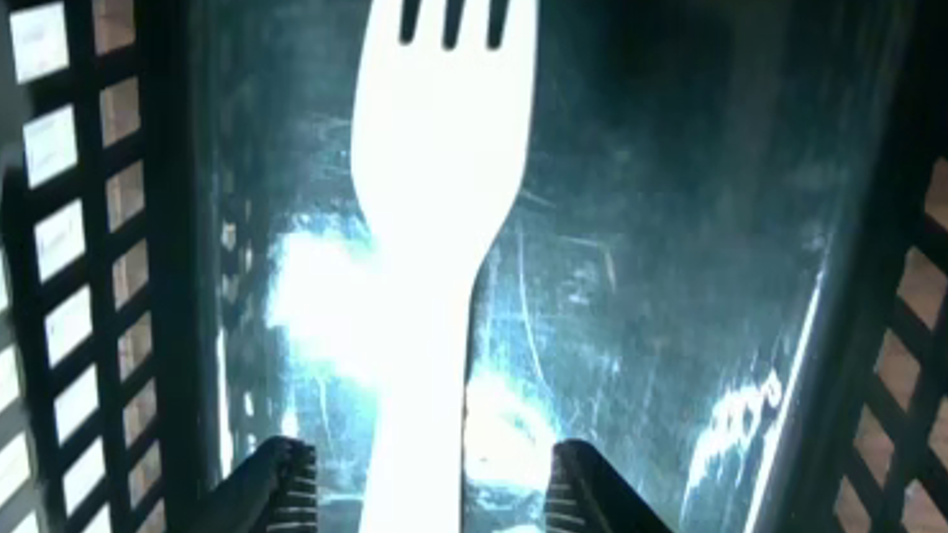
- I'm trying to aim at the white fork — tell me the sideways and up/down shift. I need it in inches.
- Right: 0.1 inches / up: 1.4 inches.
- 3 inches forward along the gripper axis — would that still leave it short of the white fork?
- No.
